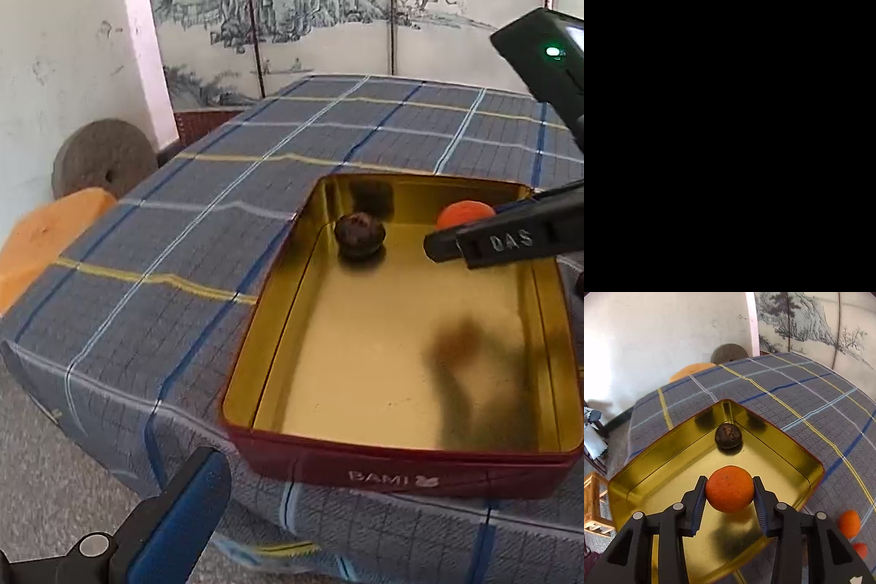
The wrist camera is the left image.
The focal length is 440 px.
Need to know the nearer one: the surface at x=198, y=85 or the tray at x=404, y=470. The tray at x=404, y=470 sits closer.
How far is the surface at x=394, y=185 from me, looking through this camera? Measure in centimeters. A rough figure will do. Depth: 34 cm.
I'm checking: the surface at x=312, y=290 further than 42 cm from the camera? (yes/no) no
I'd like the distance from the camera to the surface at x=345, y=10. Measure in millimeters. Its depth is about 1147 mm.
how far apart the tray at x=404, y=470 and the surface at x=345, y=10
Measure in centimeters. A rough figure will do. About 135 cm apart.
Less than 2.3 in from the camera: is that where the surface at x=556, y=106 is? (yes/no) no
